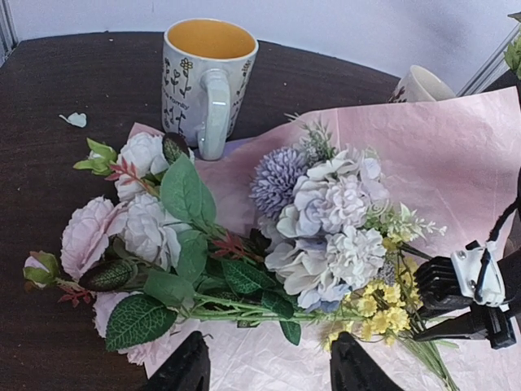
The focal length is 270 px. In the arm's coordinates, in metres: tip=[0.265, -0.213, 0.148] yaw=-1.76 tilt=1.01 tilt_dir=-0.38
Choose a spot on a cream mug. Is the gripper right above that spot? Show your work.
Cream mug: pixel (214, 93)
Spot straight below the gripper: (221, 350)
Offset right in the image: about -0.036 m
Offset up in the image: about 0.174 m
Image right, in the arm's axes = (cos(yaw), sin(yaw)) = (cos(-1.76), sin(-1.76)) = (-0.188, -0.982)
Image up, in the arm's axes = (-sin(yaw), cos(yaw)) = (0.982, -0.188)
Move = offset right * image right + offset up * image up = -0.036 * (-0.188, -0.982) + 0.174 * (0.982, -0.188) = (0.178, 0.003) m
New position = tip + move = (0.265, -0.213) + (0.178, 0.003) = (0.443, -0.210) m
Distance to move = sqrt(0.178^2 + 0.003^2) = 0.178 m
Lined up (within 0.02 m)? 0.178 >= 0.02, so no
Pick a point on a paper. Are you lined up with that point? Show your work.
Paper: pixel (449, 154)
Spot straight below the gripper: (221, 350)
Offset right in the image: about 0.251 m
Offset up in the image: about 0.205 m
Image right, in the arm's axes = (cos(yaw), sin(yaw)) = (cos(-1.76), sin(-1.76)) = (-0.188, -0.982)
Image up, in the arm's axes = (-sin(yaw), cos(yaw)) = (0.982, -0.188)
Move = offset right * image right + offset up * image up = 0.251 * (-0.188, -0.982) + 0.205 * (0.982, -0.188) = (0.154, -0.285) m
New position = tip + move = (0.265, -0.213) + (0.154, -0.285) = (0.419, -0.498) m
Distance to move = sqrt(0.154^2 + (-0.285)^2) = 0.324 m
Lined up (within 0.02 m)? 0.324 >= 0.02, so no
